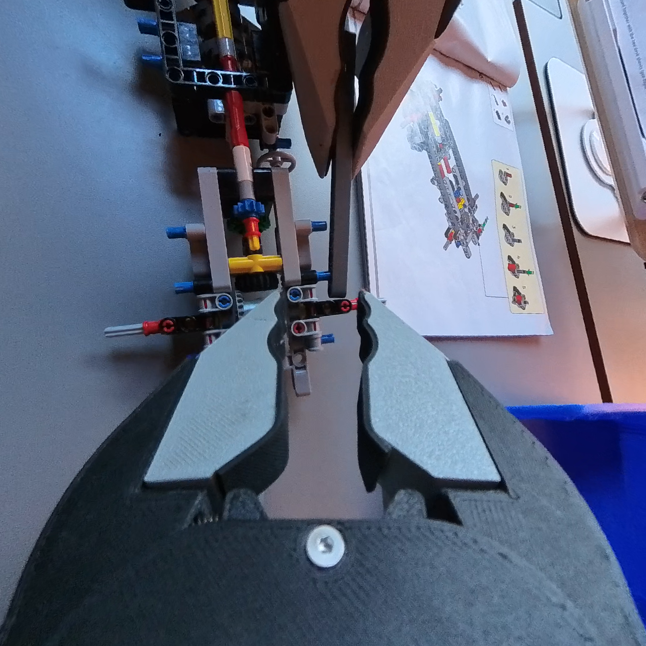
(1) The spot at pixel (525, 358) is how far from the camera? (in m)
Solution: 0.283 m
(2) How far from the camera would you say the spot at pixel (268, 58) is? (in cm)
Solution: 15.1 cm
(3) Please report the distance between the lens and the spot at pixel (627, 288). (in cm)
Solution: 39.2 cm
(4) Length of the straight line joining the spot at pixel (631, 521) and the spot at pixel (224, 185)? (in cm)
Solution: 45.3 cm
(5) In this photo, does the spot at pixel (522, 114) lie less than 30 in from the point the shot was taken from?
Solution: Yes
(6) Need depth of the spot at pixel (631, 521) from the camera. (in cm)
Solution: 30.6 cm
